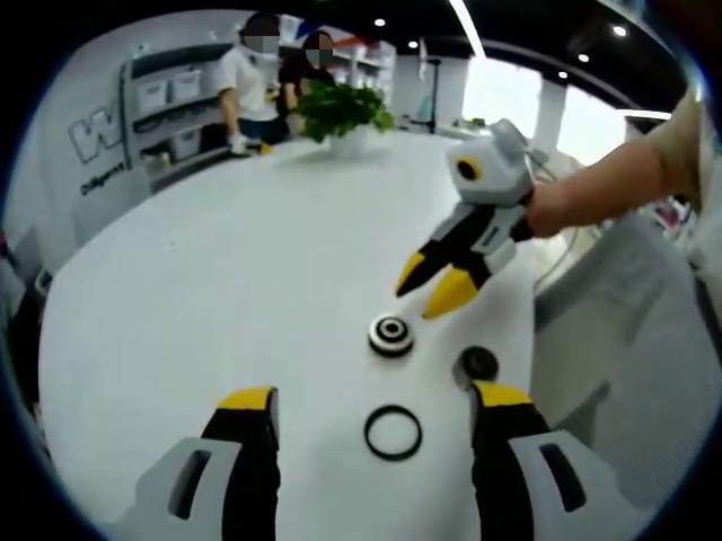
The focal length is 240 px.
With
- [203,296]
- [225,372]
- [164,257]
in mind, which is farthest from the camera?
[164,257]

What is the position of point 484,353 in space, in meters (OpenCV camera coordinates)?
(0.105, 0.069, 0.192)

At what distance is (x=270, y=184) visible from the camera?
1.863ft

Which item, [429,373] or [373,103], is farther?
[373,103]

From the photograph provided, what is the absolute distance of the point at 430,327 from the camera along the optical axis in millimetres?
242

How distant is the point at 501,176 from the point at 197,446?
257 mm

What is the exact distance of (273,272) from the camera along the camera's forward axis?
11.77 inches

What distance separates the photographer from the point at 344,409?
0.17 metres

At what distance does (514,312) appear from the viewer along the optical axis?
0.26 m

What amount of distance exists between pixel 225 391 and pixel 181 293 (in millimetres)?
176

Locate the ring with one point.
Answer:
(394,431)

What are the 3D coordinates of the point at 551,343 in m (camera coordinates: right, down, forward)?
(0.236, 0.086, 0.238)

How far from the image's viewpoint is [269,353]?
209 millimetres

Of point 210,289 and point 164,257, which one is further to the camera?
point 164,257

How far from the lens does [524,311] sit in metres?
0.26

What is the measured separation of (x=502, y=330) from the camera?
23.8 cm

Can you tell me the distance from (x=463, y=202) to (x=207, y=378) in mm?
328

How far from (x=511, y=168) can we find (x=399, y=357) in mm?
203
